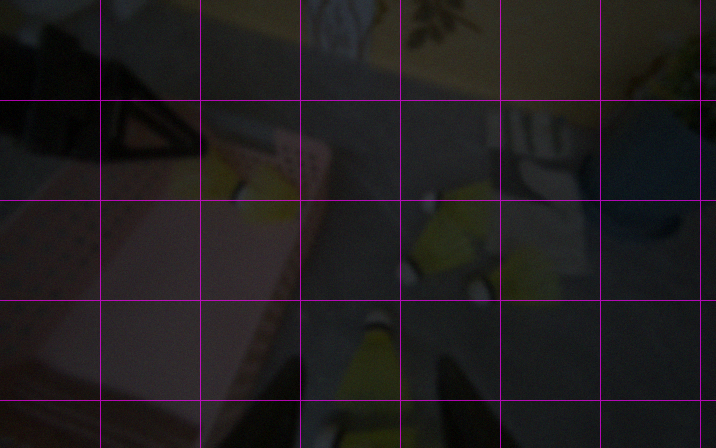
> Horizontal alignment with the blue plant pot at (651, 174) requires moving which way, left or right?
right
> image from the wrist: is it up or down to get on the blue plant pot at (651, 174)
up
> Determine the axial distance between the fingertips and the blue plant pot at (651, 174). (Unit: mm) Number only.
209
